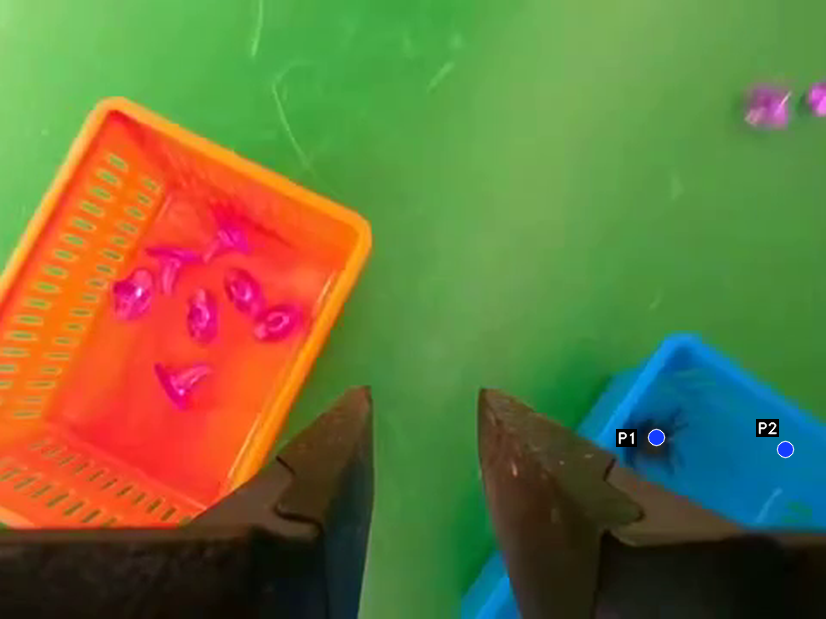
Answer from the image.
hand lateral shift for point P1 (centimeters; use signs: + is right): +11.3
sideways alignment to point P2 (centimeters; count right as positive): +14.7
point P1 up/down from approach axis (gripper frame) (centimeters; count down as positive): +7.9
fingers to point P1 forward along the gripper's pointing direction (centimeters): 11.4
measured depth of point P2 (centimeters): 21.1
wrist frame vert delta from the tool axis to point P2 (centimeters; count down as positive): +6.6
